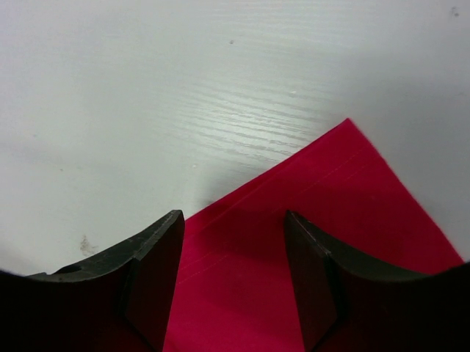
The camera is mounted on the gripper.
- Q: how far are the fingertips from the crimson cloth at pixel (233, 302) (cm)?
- About 5.3 centimeters
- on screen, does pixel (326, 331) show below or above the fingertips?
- Below
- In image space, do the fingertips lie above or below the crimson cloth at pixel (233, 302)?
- Above
